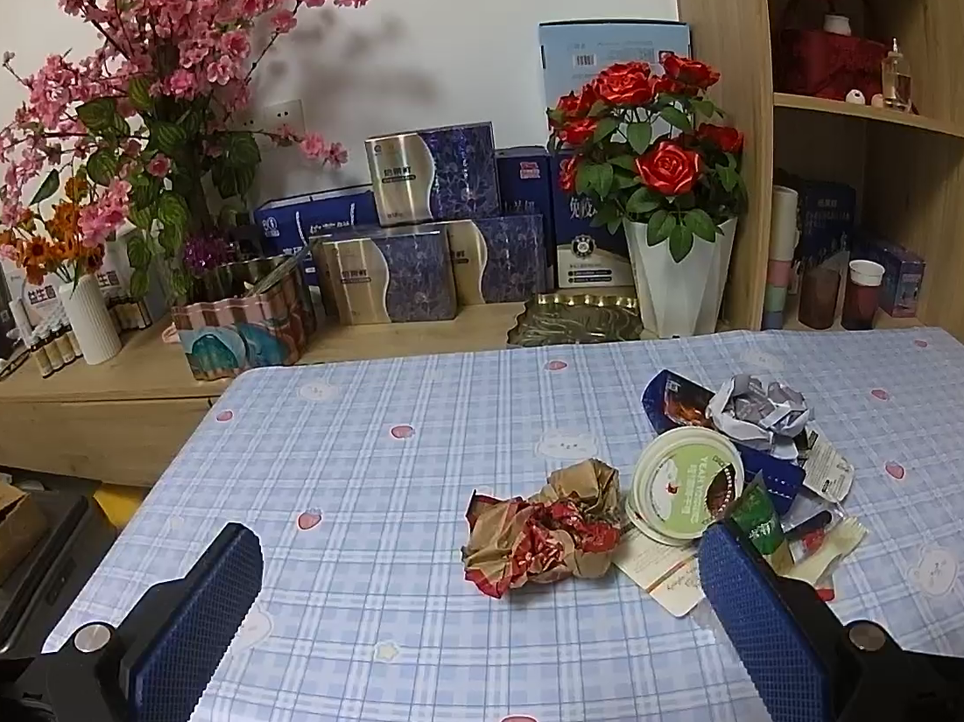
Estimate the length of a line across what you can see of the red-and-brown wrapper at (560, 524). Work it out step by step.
True span ≈ 12.3 cm
Edges: (467, 544), (622, 512)
Span in pixels = √((622 − 467)² + (544 − 512)²) = 158 px
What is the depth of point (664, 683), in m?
0.31
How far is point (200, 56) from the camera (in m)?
0.67
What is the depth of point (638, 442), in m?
0.55
